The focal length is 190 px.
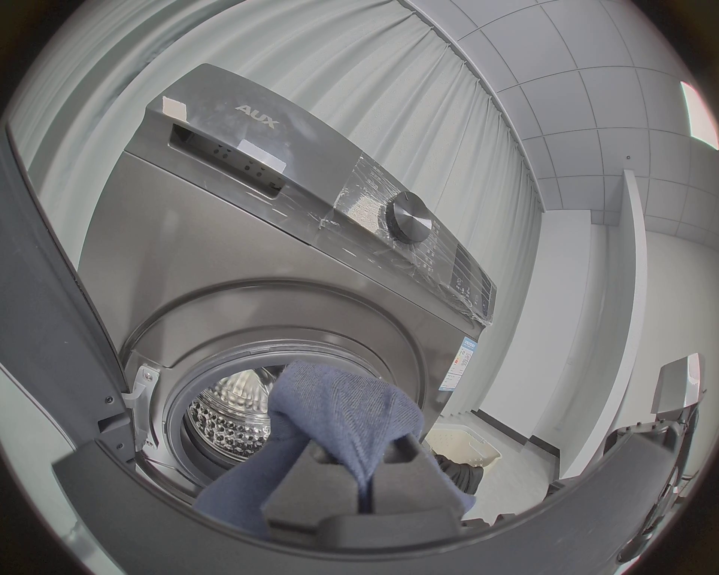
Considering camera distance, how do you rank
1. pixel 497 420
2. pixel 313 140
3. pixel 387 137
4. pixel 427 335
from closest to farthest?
1. pixel 313 140
2. pixel 427 335
3. pixel 387 137
4. pixel 497 420

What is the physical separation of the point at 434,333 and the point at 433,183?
97.1 cm

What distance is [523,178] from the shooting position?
1573 mm

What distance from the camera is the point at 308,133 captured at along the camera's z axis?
15.2 cm

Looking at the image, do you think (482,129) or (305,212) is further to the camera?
(482,129)

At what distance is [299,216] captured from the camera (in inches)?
6.38

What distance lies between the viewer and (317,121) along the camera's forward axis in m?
0.16

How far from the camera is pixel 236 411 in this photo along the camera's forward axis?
1.292 ft

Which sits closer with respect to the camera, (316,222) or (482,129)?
(316,222)

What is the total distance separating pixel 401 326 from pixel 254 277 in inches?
7.08

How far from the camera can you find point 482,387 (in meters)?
1.70

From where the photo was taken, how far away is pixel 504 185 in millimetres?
1333

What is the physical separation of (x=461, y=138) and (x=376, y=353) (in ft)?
4.96

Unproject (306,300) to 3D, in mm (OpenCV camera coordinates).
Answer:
(-53, 13, 189)

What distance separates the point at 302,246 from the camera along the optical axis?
17.0 cm

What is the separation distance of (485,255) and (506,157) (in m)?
1.12

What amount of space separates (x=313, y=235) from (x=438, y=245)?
167 mm

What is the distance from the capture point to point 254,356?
169 mm

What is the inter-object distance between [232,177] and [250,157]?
0.02m

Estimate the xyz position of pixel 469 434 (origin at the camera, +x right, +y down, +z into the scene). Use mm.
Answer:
(511, 692, 695)

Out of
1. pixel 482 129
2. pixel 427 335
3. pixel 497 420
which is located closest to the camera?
pixel 427 335

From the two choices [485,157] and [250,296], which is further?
[485,157]

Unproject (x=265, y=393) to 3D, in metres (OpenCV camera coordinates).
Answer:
(-0.258, 0.292, 0.459)
